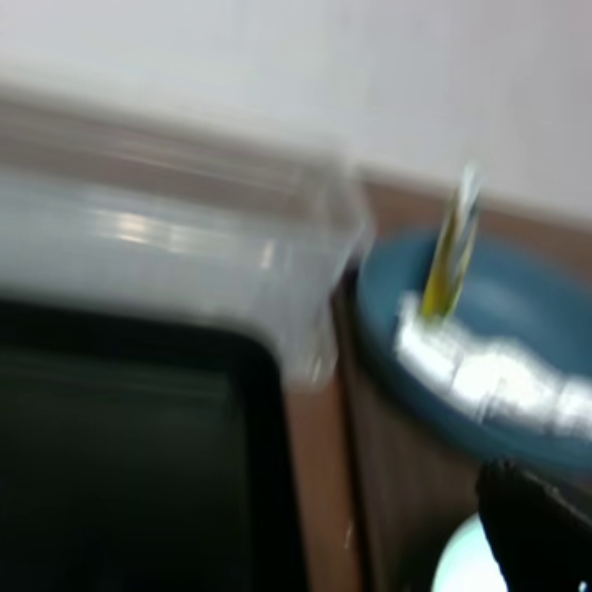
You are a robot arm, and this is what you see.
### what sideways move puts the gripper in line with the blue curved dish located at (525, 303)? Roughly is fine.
right 9 in

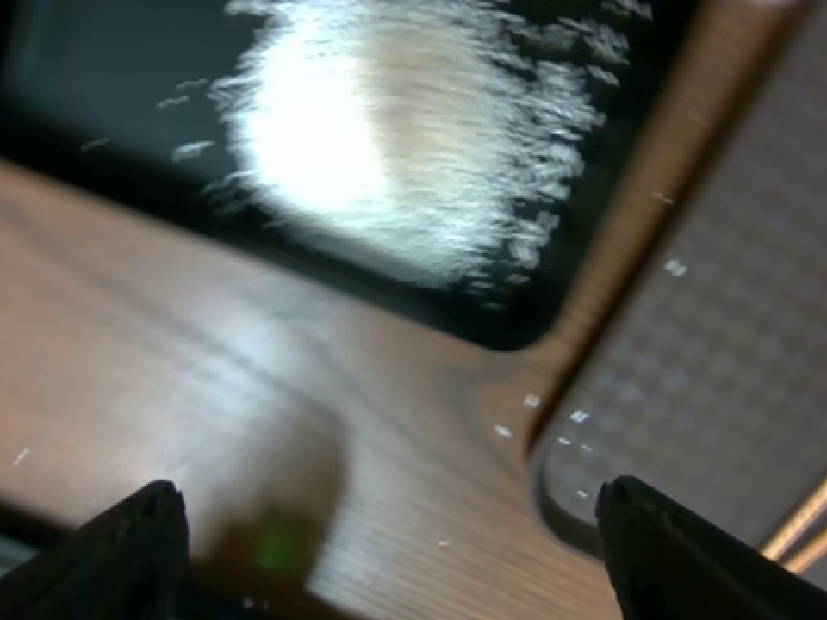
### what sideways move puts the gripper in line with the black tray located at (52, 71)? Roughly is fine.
left 6 in

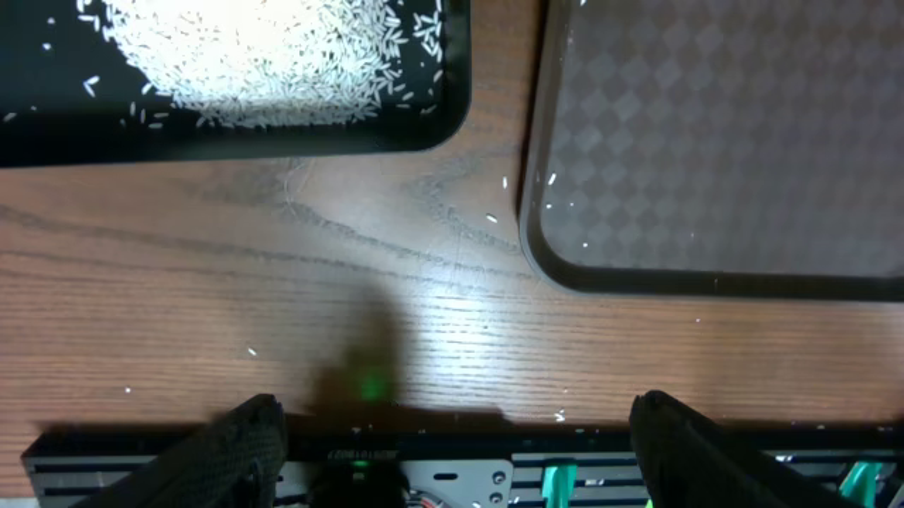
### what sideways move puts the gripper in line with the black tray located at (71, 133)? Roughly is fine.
left 7 in

